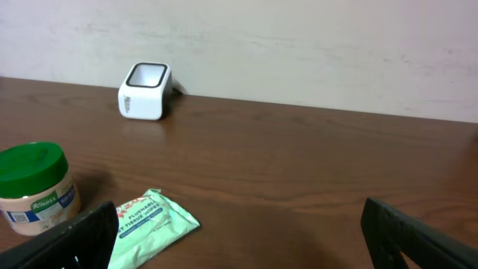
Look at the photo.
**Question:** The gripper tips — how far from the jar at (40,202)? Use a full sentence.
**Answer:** The Euclidean distance from the gripper fingertips to the jar at (40,202) is 24.0 centimeters.

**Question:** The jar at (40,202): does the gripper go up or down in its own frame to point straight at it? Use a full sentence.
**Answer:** To aim directly at the jar at (40,202), the end effector must shift, in its own frame, down.

